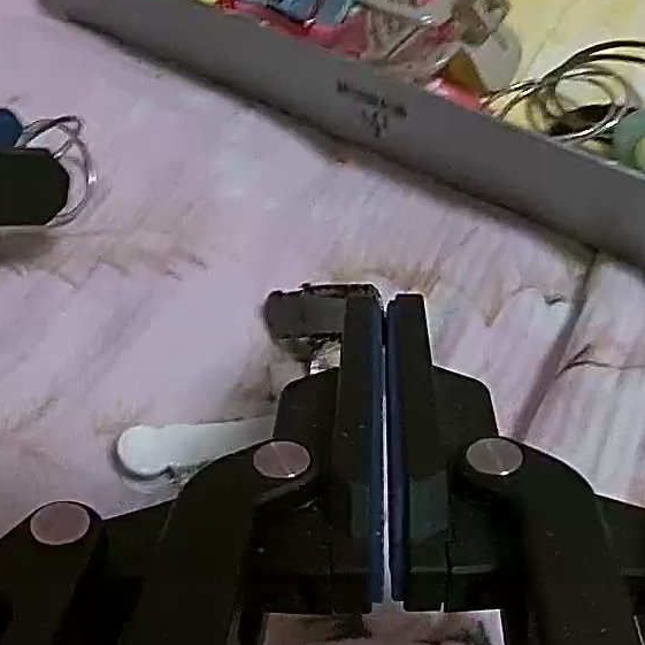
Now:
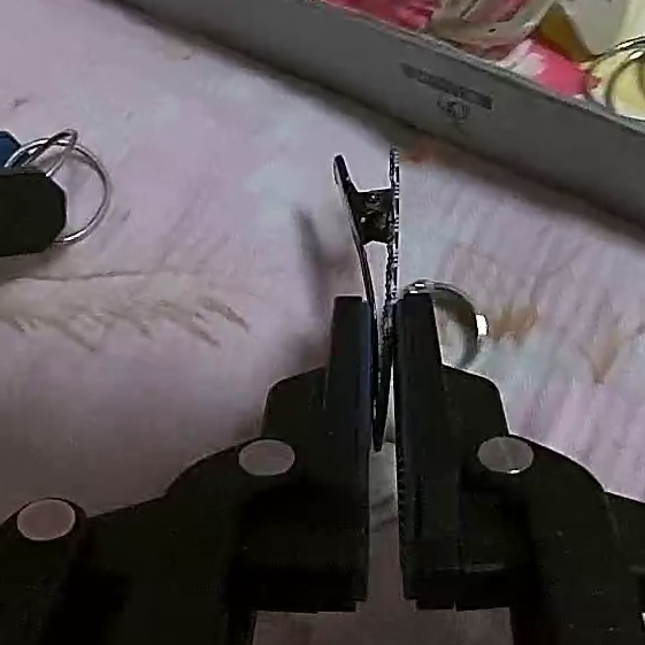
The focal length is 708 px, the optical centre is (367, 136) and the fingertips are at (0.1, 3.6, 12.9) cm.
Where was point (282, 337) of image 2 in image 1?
[235, 277]
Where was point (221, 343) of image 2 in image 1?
[187, 280]
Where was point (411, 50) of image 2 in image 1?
[344, 69]
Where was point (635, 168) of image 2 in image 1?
[519, 164]
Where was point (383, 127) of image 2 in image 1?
[315, 137]
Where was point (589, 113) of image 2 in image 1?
[484, 119]
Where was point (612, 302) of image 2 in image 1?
[498, 269]
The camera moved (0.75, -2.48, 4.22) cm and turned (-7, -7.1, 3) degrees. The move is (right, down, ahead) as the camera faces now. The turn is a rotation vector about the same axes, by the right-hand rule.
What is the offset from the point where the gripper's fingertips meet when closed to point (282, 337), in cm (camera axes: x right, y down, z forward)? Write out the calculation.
Match in image 1: (235, 277)
Lens distortion: small
Without the rotation = (235, 277) rotated by (7, 7.1, -3) degrees = (331, 192)
Parallax in y = 192 - 337 = -145 px
Pixels from centre = 192 - 136 = 56 px
Depth = (focal length * move down - pixels from centre * move ahead) / parallax = (708 * (-2.48) - 56 * 4.22) / (-145) = (-1755.84 - 236.32) / (-145) = -1992.16 / (-145) = 13.7 cm
Right of the camera ≈ -1.7 cm
Down from the camera ≈ 4.1 cm
From the fingertips = (right, down, depth) - fingertips = (-1.7, 4.1, 13.7) - (0.1, 3.6, 12.9) = (-1.8, 0.5, 0.8) cm
Between the fingers? maybe
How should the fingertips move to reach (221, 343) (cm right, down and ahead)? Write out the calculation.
Match in image 1: (187, 280)
Lens distortion: small
Without the rotation = (187, 280) rotated by (7, 7.1, -3) degrees = (286, 196)
Parallax in y = 196 - 343 = -147 px
Pixels from centre = 196 - 136 = 60 px
Depth = (focal length * move down - pixels from centre * move ahead) / parallax = (708 * (-2.48) - 60 * 4.22) / (-147) = (-1755.84 - 253.2) / (-147) = -2009.04 / (-147) = 13.7 cm
Right of the camera ≈ -3.0 cm
Down from the camera ≈ 4.2 cm
From the fingertips = (right, down, depth) - fingertips = (-3.0, 4.2, 13.7) - (0.1, 3.6, 12.9) = (-3.1, 0.6, 0.8) cm
Between the fingers? maybe
